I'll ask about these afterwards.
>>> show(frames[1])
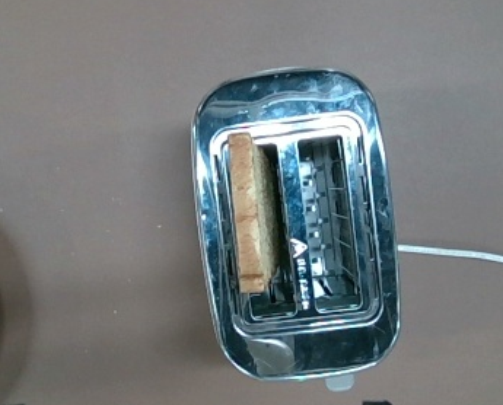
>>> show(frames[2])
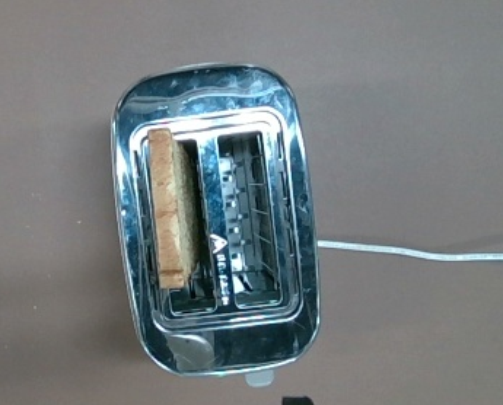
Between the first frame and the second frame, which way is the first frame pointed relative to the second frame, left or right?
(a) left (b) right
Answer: (a) left
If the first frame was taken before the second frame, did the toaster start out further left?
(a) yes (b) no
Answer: (b) no
